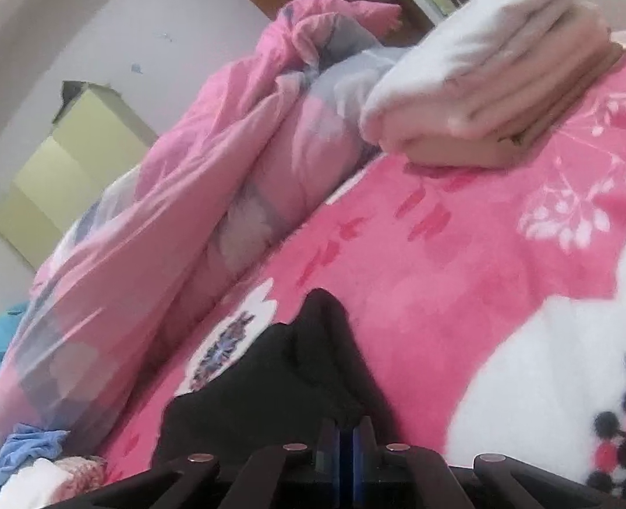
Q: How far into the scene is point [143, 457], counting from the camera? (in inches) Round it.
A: 21 inches.
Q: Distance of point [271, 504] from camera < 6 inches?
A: Yes.
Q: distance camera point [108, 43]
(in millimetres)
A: Roughly 2394 millimetres from the viewpoint.
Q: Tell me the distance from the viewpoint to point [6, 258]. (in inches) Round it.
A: It's about 85 inches away.
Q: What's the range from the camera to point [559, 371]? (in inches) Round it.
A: About 6 inches.
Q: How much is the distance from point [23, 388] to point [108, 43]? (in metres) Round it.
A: approx 2.52 metres
